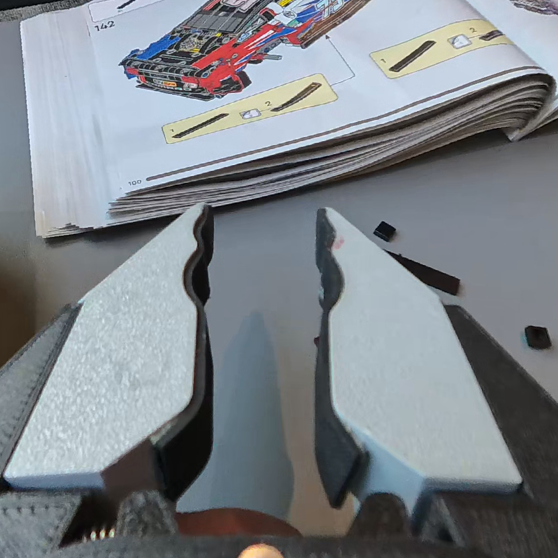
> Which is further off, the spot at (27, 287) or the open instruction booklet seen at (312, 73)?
The open instruction booklet seen at (312, 73)
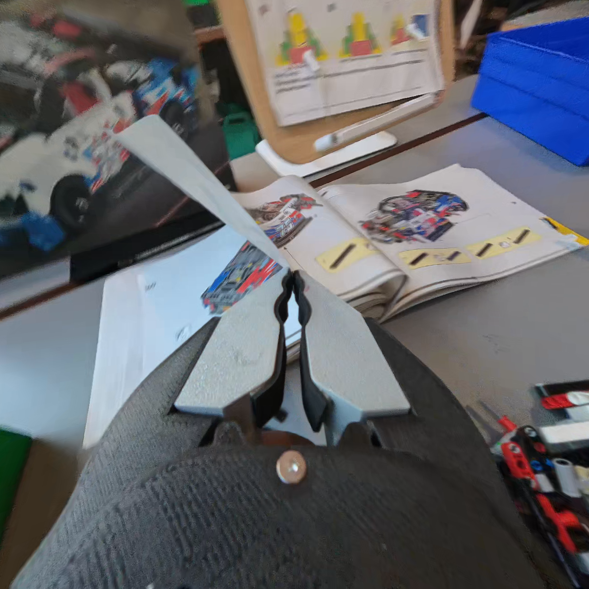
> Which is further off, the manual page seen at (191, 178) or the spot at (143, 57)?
The spot at (143, 57)
